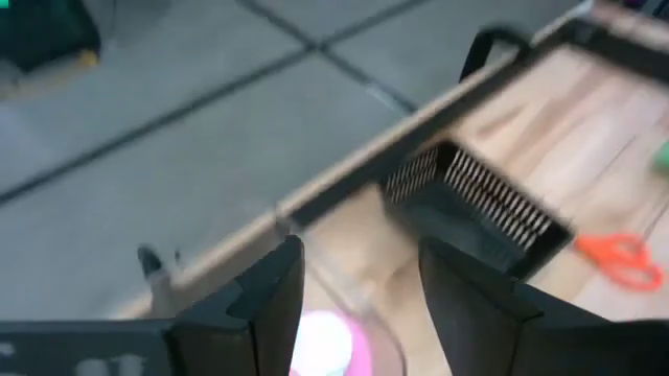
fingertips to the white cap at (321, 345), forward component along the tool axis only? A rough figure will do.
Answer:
0.12 meters
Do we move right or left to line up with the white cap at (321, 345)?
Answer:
left
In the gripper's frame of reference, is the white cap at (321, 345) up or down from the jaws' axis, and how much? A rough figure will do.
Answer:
down: 0.16 meters
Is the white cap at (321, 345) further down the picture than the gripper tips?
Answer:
yes
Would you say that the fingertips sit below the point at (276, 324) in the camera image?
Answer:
no
